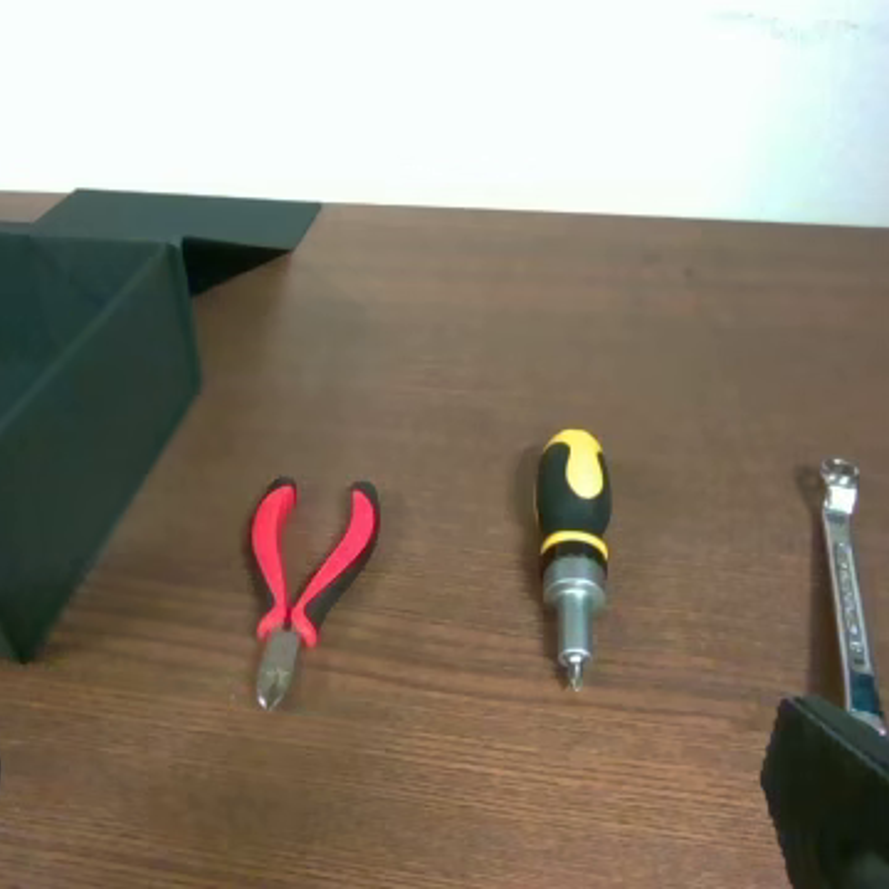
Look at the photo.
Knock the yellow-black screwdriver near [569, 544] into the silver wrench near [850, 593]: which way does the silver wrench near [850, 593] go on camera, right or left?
right
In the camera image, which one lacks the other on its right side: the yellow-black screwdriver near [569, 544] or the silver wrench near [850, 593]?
the silver wrench
